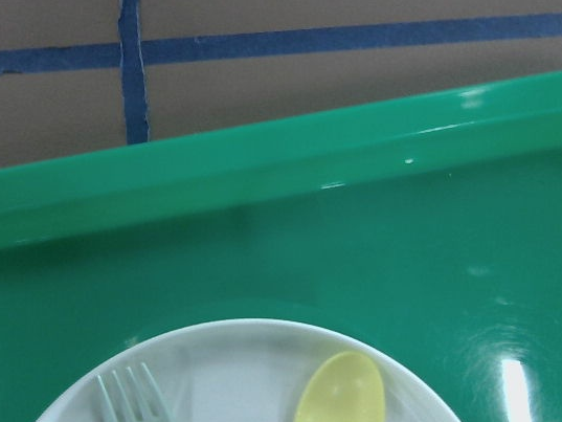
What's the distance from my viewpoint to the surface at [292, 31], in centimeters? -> 19.5 cm.
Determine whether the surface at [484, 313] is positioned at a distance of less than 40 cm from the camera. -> Yep.
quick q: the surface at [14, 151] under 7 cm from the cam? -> Nope.
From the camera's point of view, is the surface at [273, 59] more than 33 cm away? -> Nope.
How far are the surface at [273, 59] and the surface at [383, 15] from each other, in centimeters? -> 4.9 cm.
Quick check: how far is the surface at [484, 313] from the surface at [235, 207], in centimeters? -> 10.9 cm.
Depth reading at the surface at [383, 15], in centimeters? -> 19.8 cm.
